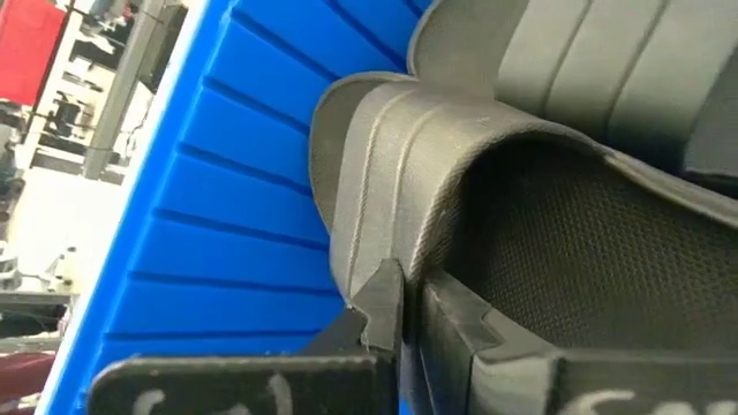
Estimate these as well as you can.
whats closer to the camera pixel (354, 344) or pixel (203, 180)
pixel (354, 344)
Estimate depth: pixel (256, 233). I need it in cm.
approximately 20.9cm
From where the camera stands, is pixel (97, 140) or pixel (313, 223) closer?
pixel (313, 223)
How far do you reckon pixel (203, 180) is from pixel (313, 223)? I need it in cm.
approximately 7.2cm
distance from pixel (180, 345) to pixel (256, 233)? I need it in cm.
approximately 7.4cm
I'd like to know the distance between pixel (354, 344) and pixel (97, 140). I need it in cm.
approximately 288.8cm
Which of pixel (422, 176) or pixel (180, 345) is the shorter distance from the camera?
pixel (422, 176)
